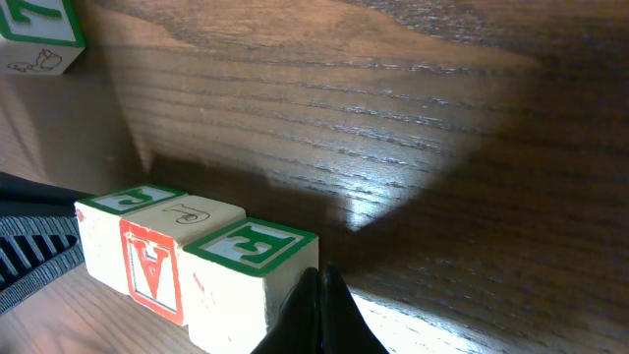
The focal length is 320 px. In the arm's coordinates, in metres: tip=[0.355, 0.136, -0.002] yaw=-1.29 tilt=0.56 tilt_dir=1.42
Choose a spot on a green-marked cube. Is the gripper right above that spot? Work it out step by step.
Green-marked cube: pixel (39, 34)
Spot straight below the gripper: (310, 292)
Offset right in the picture ≈ -0.125 m
Offset up in the picture ≈ 0.083 m
Picture right, in the arm's axes = (cos(yaw), sin(yaw)) = (cos(-1.29), sin(-1.29)) = (0.277, -0.961)
Picture up, in the arm's axes = (-sin(yaw), cos(yaw)) = (0.961, 0.277)
Move = offset right × picture right + offset up × picture up = -0.125 × (0.277, -0.961) + 0.083 × (0.961, 0.277) = (0.045, 0.143) m
New position = tip + move = (0.355, 0.136) + (0.045, 0.143) = (0.400, 0.279) m
Distance to move = √(0.045² + 0.143²) = 0.150 m
Lined up (within 0.02 m)? 0.150 ≥ 0.02, so no
